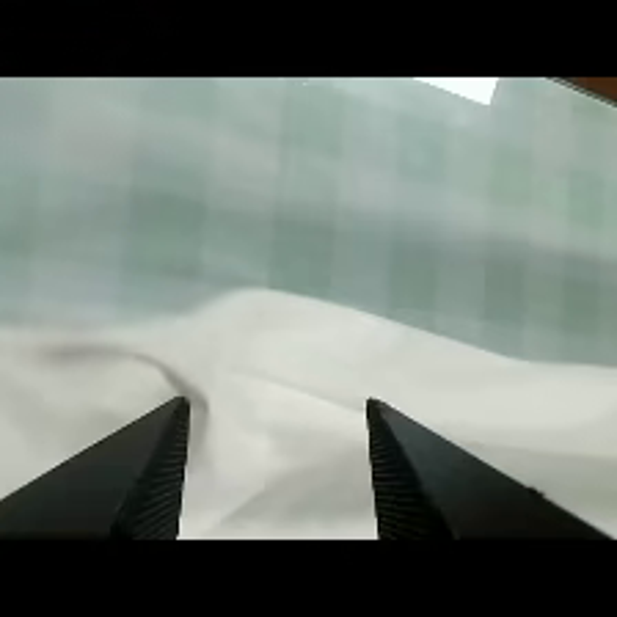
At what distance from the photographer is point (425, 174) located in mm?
391

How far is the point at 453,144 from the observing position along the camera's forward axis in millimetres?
403

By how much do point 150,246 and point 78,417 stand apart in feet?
0.272

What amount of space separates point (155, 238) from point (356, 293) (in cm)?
11.7

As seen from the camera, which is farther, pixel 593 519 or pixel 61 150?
pixel 593 519

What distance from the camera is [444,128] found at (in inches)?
15.74

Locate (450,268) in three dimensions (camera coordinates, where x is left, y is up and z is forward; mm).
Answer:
(-98, 31, 399)

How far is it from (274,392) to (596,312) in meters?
0.265

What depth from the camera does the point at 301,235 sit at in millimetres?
347

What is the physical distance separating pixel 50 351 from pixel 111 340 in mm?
26

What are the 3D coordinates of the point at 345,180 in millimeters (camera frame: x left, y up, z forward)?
(-32, 76, 362)

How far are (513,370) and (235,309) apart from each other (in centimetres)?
20.2

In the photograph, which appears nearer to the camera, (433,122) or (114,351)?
(114,351)

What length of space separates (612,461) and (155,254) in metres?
0.367

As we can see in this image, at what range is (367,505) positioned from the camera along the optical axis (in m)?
0.365

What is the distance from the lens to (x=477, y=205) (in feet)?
1.351

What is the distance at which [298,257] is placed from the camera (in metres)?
0.345

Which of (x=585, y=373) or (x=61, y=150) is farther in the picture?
(x=585, y=373)

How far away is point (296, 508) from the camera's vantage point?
34.2 centimetres

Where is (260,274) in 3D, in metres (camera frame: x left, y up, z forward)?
(0.014, 0.023, 0.334)

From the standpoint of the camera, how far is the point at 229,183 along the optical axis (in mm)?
327
